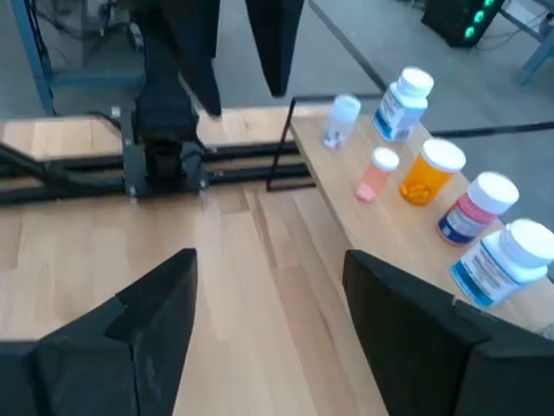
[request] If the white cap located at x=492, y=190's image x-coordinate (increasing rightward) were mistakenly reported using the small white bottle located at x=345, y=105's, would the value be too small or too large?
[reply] Too small
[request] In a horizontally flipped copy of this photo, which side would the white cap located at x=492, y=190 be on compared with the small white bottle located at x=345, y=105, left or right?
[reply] Left
